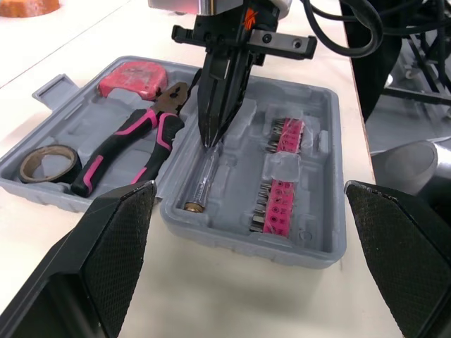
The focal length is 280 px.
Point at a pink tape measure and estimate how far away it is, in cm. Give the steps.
Location: (134, 79)
Edge pixels: (105, 76), (167, 82)
Apparent size = √((167 - 105)² + (82 - 76)²) = 62 px
Physical size ≈ 6.3 cm
Distance from the camera = focal length × physical size / apparent size = 280 × 6.3 / 62 = 28.5 cm
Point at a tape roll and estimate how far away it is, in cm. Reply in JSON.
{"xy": [48, 161], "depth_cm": 21.7}
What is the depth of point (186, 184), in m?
0.202
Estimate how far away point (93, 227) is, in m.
0.065
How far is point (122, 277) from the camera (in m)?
0.072
